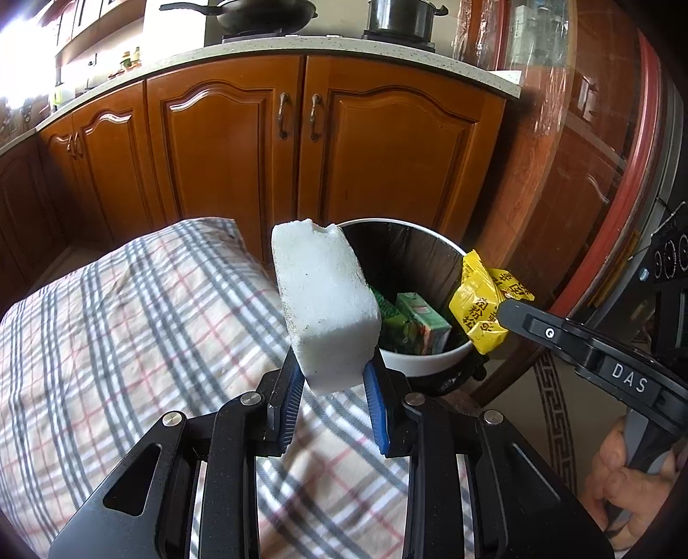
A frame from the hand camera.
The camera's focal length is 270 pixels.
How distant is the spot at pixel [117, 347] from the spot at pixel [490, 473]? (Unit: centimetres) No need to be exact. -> Looks like 28 centimetres.
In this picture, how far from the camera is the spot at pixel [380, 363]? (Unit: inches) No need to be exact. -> 4 inches from the camera.
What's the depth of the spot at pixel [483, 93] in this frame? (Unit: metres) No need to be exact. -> Around 0.40 metres.
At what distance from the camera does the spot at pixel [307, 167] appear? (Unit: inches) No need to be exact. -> Around 23 inches.
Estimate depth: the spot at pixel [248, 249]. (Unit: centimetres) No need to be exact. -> About 79 centimetres.
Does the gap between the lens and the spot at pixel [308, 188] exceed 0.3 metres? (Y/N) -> Y
